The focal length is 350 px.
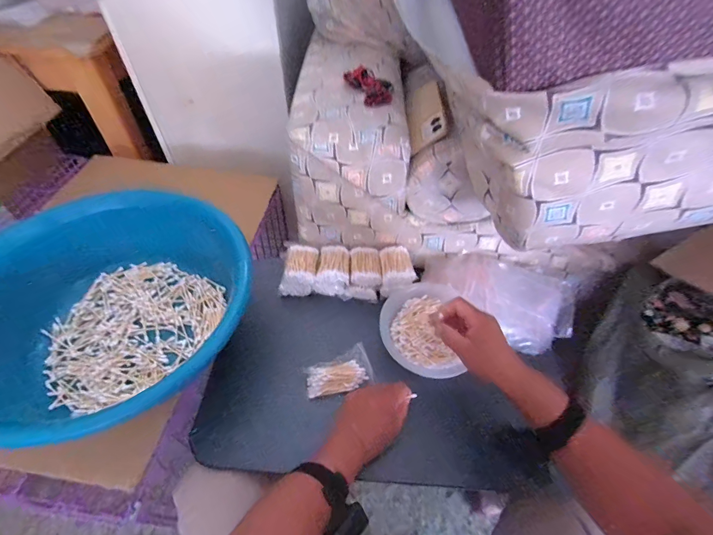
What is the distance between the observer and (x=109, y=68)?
0.853 meters

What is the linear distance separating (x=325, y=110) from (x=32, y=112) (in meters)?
0.756

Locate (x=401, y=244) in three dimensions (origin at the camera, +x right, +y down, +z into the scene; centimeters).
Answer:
(8.5, -4.4, 67.8)

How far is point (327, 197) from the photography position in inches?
23.27

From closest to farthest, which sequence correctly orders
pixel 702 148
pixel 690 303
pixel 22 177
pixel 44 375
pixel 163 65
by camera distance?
pixel 702 148
pixel 44 375
pixel 690 303
pixel 163 65
pixel 22 177

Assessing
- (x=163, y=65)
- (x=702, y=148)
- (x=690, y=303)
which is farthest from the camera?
(x=163, y=65)

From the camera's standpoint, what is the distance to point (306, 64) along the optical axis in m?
0.655

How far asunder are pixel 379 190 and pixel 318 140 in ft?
0.402

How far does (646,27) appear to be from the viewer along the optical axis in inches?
11.38

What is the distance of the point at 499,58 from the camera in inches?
12.55

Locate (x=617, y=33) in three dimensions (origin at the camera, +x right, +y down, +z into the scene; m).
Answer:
(0.216, -0.194, 0.294)

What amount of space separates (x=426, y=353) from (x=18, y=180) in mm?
947

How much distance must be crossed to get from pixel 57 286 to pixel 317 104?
52.8 centimetres

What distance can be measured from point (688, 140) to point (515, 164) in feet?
0.492

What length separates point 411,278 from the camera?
64.8 cm

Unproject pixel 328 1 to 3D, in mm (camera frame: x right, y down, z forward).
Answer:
(-52, -493, 658)

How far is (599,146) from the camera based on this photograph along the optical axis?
13.79 inches

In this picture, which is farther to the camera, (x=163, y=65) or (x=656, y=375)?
(x=163, y=65)

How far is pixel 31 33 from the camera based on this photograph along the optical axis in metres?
0.827

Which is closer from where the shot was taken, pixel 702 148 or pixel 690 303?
pixel 702 148

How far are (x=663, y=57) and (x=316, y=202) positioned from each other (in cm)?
45.3

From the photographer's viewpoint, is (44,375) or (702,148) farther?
(44,375)

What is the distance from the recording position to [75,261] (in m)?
0.622
